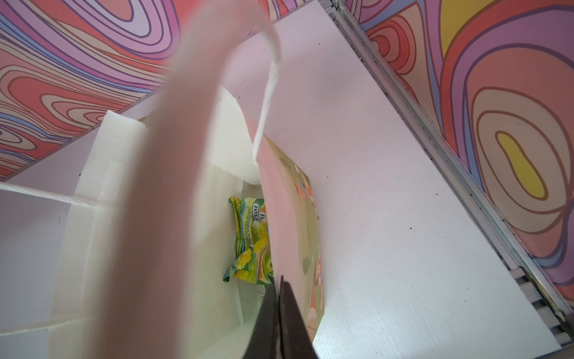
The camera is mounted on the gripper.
Tell me how far into the scene the surface at 479,348 sits, measured from the camera. Give it in cm. Digits only.

26.3

Estimate the camera's range to the surface at 320,161. Give it in cm. Digits only.

38.1

Find the depth of the surface at 314,22. Give it in cm. Digits only.

47.3

How far back from the lens is the surface at 512,166, in cm? Digits only.

28.0

is the surface at 95,27 behind the surface at 387,277 depth-wise
Reply YES or NO.

YES

Estimate the distance that separates the surface at 512,166 and the surface at 314,22. Give it in cm. Digits only.

45.2

